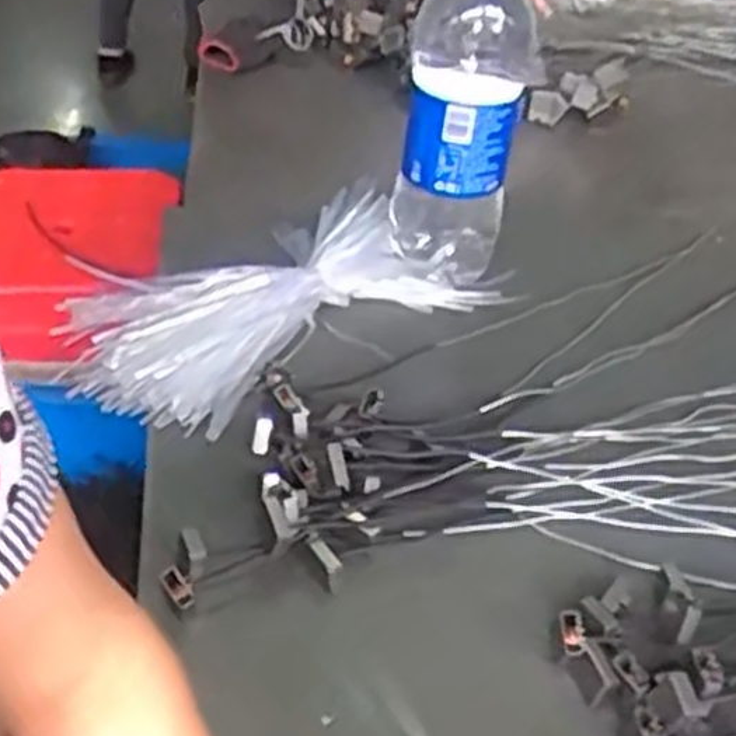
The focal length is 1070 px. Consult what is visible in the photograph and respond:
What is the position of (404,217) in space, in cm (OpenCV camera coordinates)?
(3.5, -14.4, 103.1)

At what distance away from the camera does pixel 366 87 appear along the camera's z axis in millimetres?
1449

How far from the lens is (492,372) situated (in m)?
0.972

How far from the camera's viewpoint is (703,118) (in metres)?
1.560

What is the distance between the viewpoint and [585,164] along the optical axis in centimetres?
135.3

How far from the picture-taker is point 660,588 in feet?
2.432

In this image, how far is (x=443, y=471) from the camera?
0.813 metres

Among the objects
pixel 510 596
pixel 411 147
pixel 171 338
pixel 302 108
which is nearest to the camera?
pixel 510 596

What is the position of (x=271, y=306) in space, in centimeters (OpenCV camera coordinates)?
(-8.6, -5.5, 94.3)

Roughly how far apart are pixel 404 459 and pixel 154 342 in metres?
0.229

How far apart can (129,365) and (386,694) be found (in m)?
0.346

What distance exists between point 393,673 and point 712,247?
718 mm

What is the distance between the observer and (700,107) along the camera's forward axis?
5.178 ft

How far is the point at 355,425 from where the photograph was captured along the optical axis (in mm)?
851

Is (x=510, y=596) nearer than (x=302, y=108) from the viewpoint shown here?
Yes

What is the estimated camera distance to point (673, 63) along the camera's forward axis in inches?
67.04

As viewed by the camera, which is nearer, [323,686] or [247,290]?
[323,686]

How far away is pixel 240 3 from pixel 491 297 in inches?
40.20

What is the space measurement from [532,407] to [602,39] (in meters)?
0.937

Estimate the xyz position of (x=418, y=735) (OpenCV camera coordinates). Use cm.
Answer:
(3.1, 22.7, 65.6)

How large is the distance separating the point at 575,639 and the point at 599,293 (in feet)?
1.517

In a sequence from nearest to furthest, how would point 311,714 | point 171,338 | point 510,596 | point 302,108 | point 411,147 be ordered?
point 311,714, point 510,596, point 171,338, point 411,147, point 302,108

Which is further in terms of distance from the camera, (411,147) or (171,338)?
(411,147)
